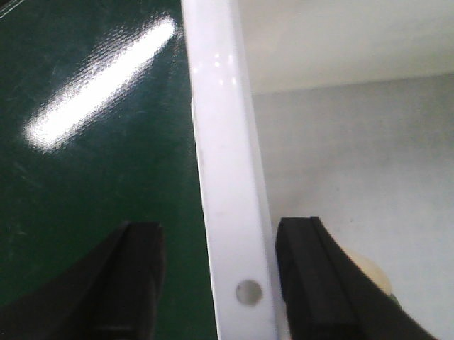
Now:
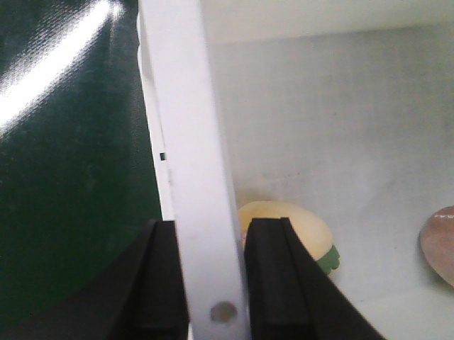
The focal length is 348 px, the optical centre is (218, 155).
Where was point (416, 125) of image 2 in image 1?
out of view
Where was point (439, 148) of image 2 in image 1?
out of view
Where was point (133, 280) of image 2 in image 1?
on the gripper
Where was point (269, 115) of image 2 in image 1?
[313, 154]
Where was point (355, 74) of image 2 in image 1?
[411, 117]
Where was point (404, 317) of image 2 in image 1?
out of view
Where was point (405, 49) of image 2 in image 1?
out of view
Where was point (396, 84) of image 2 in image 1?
out of view
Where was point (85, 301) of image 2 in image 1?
on the gripper
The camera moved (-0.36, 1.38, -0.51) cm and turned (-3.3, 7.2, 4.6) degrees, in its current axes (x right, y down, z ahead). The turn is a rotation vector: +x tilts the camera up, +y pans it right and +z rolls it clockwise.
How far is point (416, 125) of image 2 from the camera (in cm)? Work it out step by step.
Match in image 1: out of view, so can't triangulate
Estimated depth: about 35.6 cm
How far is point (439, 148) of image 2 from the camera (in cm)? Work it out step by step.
Match in image 1: out of view, so can't triangulate
Estimated depth: about 35.9 cm
